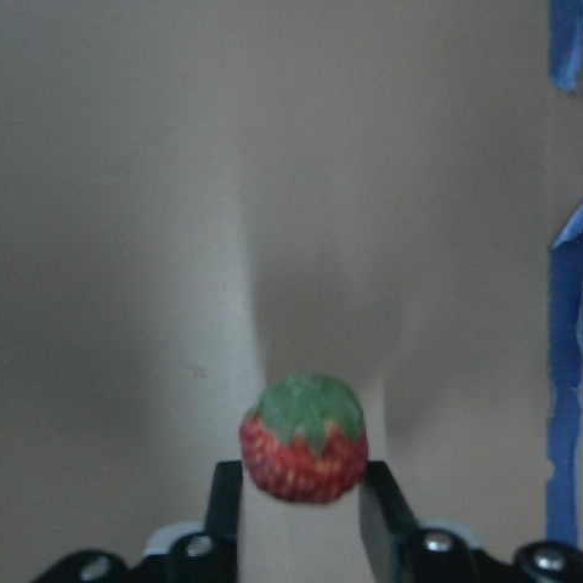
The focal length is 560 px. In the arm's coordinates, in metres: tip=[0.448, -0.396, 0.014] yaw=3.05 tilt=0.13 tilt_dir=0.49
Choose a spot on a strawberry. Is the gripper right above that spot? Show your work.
Strawberry: pixel (303, 439)
Where the gripper would land: (303, 465)
Gap right in the image ~ 0.001 m
Gap up in the image ~ 0.023 m
Image right, in the arm's axes = (cos(yaw), sin(yaw)) = (cos(3.05), sin(3.05)) = (-0.996, 0.091)
Image up, in the arm's axes = (-sin(yaw), cos(yaw)) = (-0.091, -0.996)
Move = gap right * image right + gap up * image up = 0.001 * (-0.996, 0.091) + 0.023 * (-0.091, -0.996) = (-0.003, -0.023) m
New position = tip + move = (0.448, -0.396) + (-0.003, -0.023) = (0.445, -0.419) m
Distance to move = sqrt((-0.003)**2 + (-0.023)**2) = 0.023 m
Lined up (within 0.02 m)? 0.023 >= 0.02, so no
